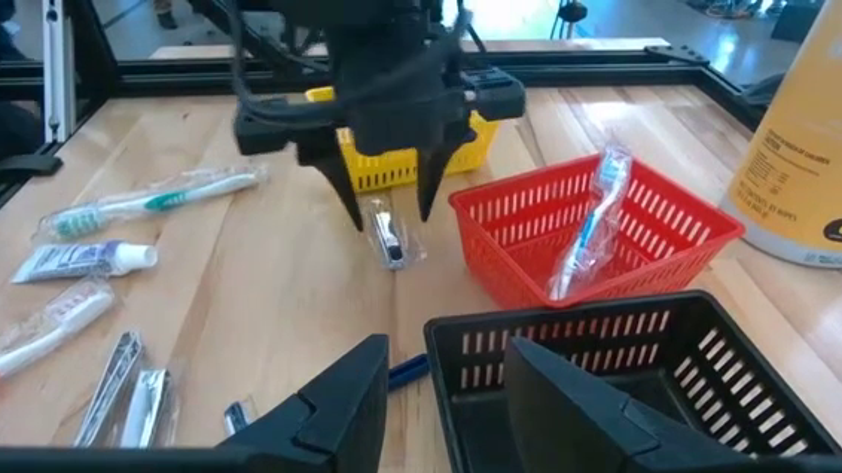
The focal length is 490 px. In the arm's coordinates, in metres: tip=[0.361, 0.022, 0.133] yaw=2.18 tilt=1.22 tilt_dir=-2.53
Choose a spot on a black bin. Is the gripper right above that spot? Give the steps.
Black bin: at (664, 344)
Spot straight below the gripper: below the picture
Offset right in the picture ≈ 0.127 m
Offset up in the picture ≈ 0.102 m
Picture right, in the arm's axes = (cos(yaw), sin(yaw)) = (cos(2.18), sin(2.18)) = (-0.572, 0.820)
Picture up, in the arm's axes = (-sin(yaw), cos(yaw)) = (-0.820, -0.572)
Move = offset right × picture right + offset up × picture up = 0.127 × (-0.572, 0.820) + 0.102 × (-0.820, -0.572) = (-0.156, 0.046) m
Target = tip + move = (0.361, 0.022) + (-0.156, 0.046) = (0.205, 0.068) m
Length of the move = √((-0.156)² + 0.046²) = 0.163 m
Lined up (within 0.02 m)? 0.163 ≥ 0.02, so no
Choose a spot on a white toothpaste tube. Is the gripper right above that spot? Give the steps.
White toothpaste tube: at (112, 258)
Spot straight below the gripper: below the picture
Offset right in the picture ≈ -0.219 m
Offset up in the picture ≈ 0.188 m
Picture right, in the arm's axes = (cos(yaw), sin(yaw)) = (cos(2.18), sin(2.18)) = (-0.572, 0.820)
Picture up, in the arm's axes = (-sin(yaw), cos(yaw)) = (-0.820, -0.572)
Move = offset right × picture right + offset up × picture up = -0.219 × (-0.572, 0.820) + 0.188 × (-0.820, -0.572) = (-0.029, -0.287) m
Target = tip + move = (0.361, 0.022) + (-0.029, -0.287) = (0.332, -0.265) m
Length of the move = √((-0.029)² + (-0.287)²) = 0.288 m
Lined up (within 0.02 m)? 0.288 ≥ 0.02, so no
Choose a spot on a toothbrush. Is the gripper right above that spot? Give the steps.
Toothbrush: at (82, 220)
Spot straight below the gripper: below the picture
Offset right in the picture ≈ -0.269 m
Offset up in the picture ≈ 0.239 m
Picture right, in the arm's axes = (cos(yaw), sin(yaw)) = (cos(2.18), sin(2.18)) = (-0.572, 0.820)
Picture up, in the arm's axes = (-sin(yaw), cos(yaw)) = (-0.820, -0.572)
Move = offset right × picture right + offset up × picture up = -0.269 × (-0.572, 0.820) + 0.239 × (-0.820, -0.572) = (-0.042, -0.357) m
Target = tip + move = (0.361, 0.022) + (-0.042, -0.357) = (0.319, -0.335) m
Length of the move = √((-0.042)² + (-0.357)²) = 0.359 m
Lined up (within 0.02 m)? 0.359 ≥ 0.02, so no
